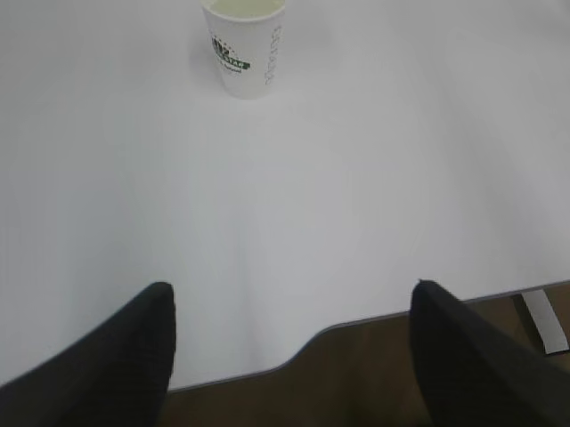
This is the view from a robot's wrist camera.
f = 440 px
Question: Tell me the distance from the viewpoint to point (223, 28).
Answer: I'd say 39.1 cm.

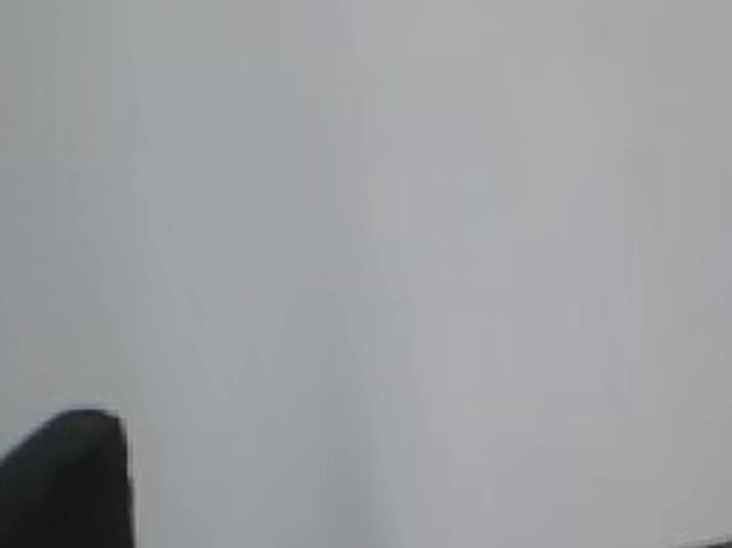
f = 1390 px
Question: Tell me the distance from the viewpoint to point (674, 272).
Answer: I'd say 36.0 cm.

